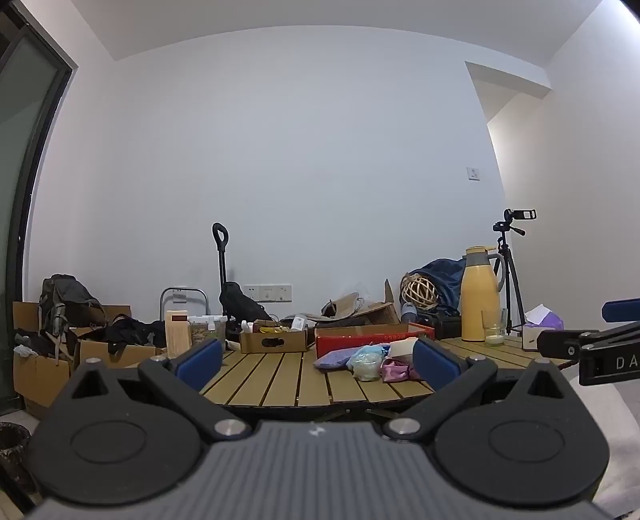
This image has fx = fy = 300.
Checking: how far is pixel (457, 285) from my camera right now? Reply in plain English.
Along the camera's viewing axis, pixel (457, 285) is 4.5 ft out.

Length of the straight line joining pixel (357, 123) and pixel (468, 49)? Reply in plain English.
Straight-line distance, pixel (357, 123) to pixel (468, 49): 4.7 ft.

Pixel (135, 256) further away than pixel (468, 49)? Answer yes or no.
no

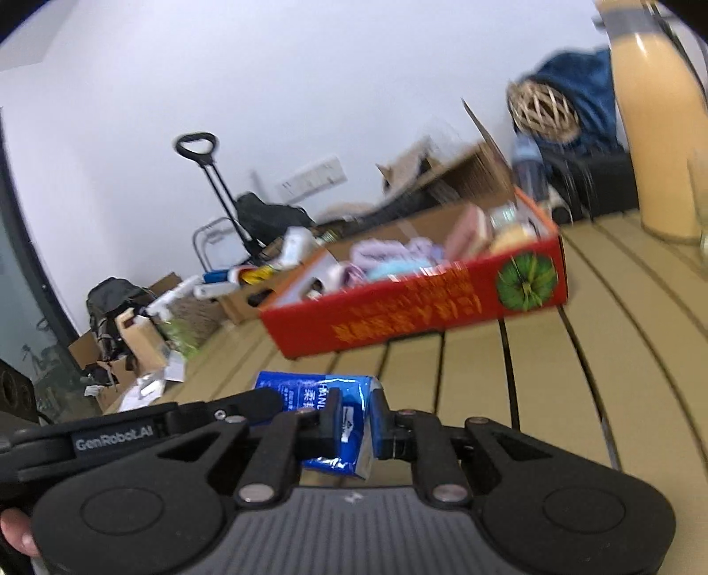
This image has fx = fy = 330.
Checking: how far is pixel (200, 173) from my camera right now? Reply in plain English.
Along the camera's viewing axis, pixel (200, 173) is 3.7 ft out.

Length of the straight line joining pixel (200, 173) and pixel (278, 557)? Reply in plain English.
Straight-line distance, pixel (200, 173) to pixel (278, 557): 4.6 ft.

Pixel (278, 557) further away than pixel (417, 249)? Answer yes or no.
no

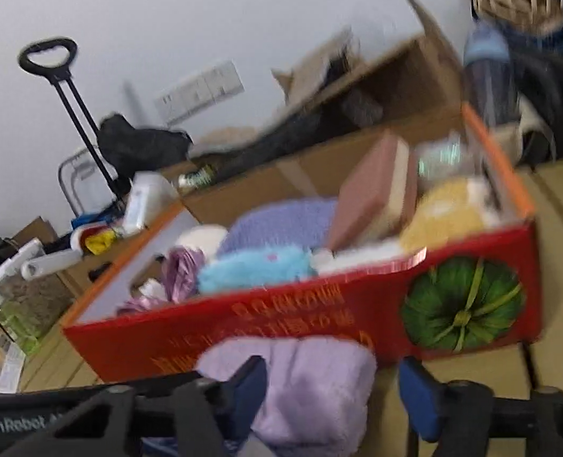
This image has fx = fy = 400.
Checking: how far is pixel (322, 160) from my camera right now? Reply in plain English.
Along the camera's viewing axis, pixel (322, 160) is 1.3 ft out.

Length of the straight line joining pixel (309, 342) and pixel (435, 104)? Reply in plain English.
Straight-line distance, pixel (309, 342) to pixel (435, 104): 1.3 ft.

Pixel (163, 363) further away than pixel (309, 342)? Answer yes or no.
yes

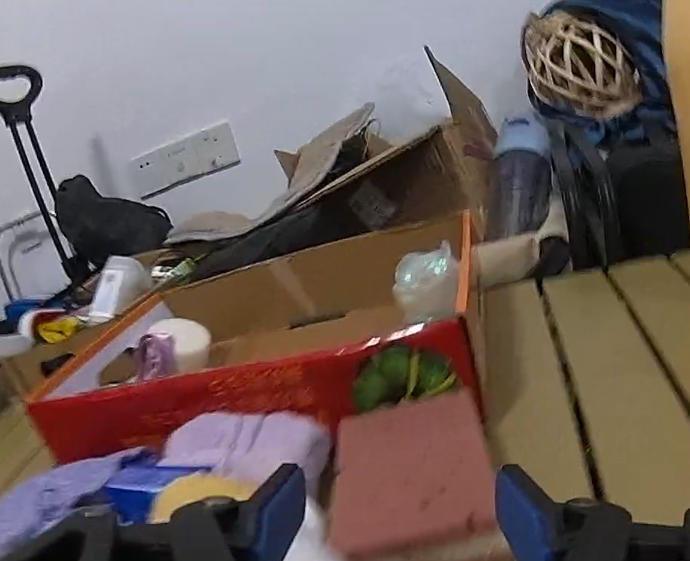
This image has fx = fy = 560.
Checking: how far is pixel (141, 455) from my camera right now? Reply in plain English.
Along the camera's viewing axis, pixel (141, 455) is 1.0 ft out.

Length of the straight line joining pixel (462, 397) and pixel (141, 455)? Reply in plain English.
Straight-line distance, pixel (462, 397) to pixel (141, 455): 0.6 ft.

Pixel (275, 70) further away than pixel (96, 393)? Answer yes or no.
yes

